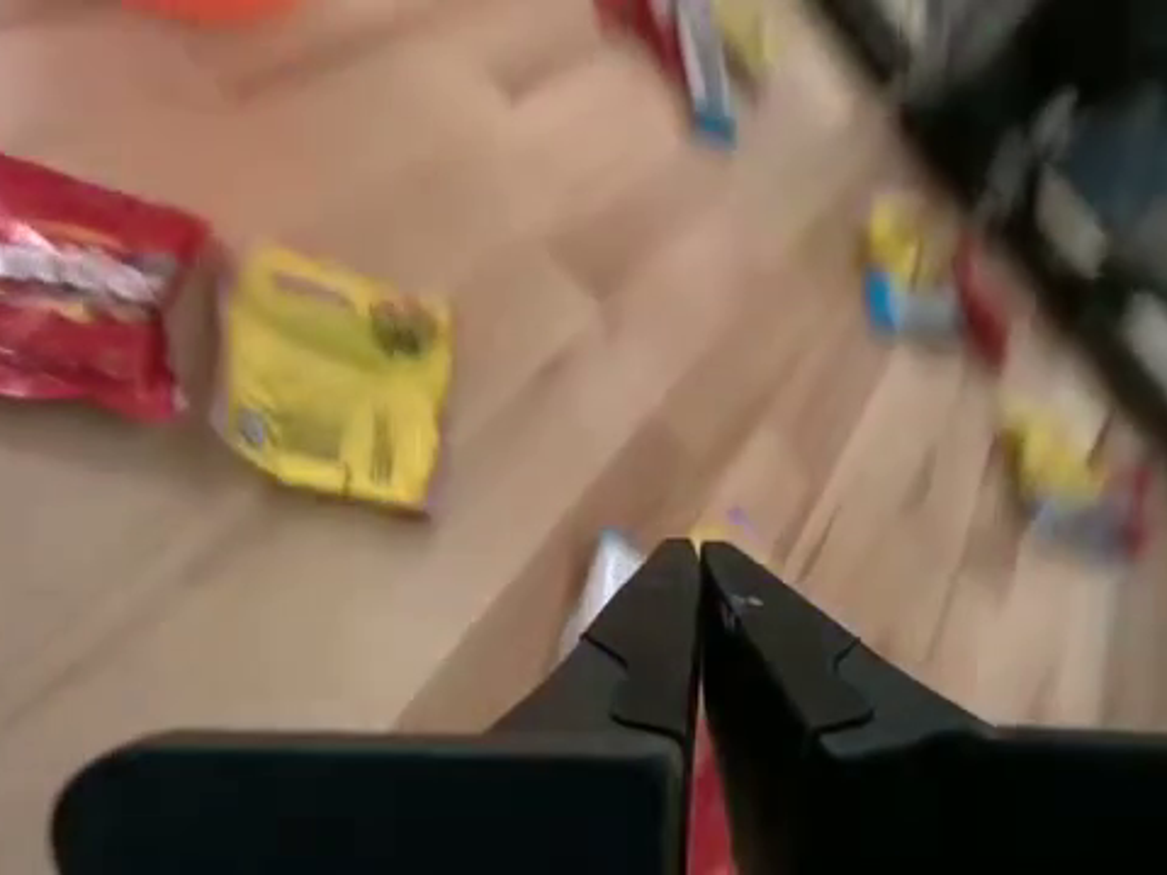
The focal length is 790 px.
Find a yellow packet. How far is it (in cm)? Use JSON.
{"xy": [336, 377], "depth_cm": 24.2}
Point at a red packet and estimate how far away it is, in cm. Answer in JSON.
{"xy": [20, 268], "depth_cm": 19.9}
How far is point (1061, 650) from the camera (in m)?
0.442
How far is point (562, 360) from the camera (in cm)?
30.8
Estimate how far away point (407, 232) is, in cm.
28.7
